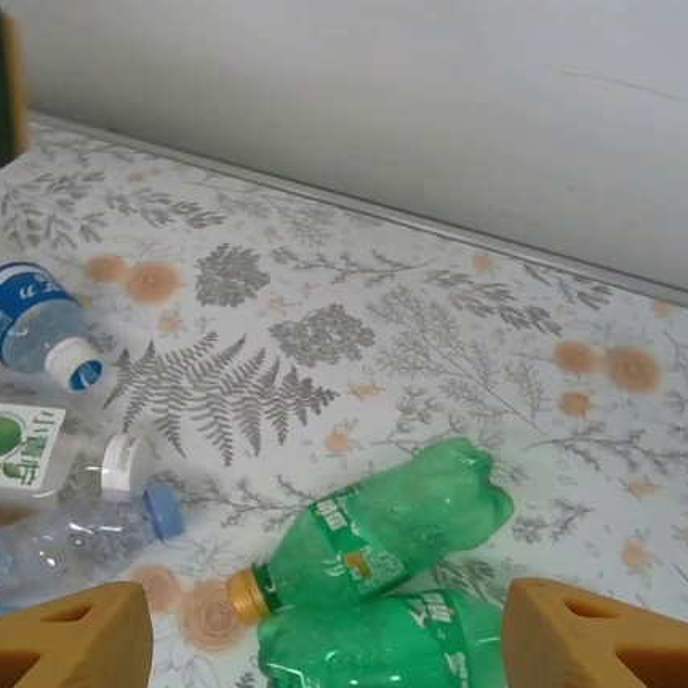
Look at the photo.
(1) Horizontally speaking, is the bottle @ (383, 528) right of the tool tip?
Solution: Yes
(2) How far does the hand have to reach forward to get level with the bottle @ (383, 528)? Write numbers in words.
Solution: One hundred ninety-three millimetres
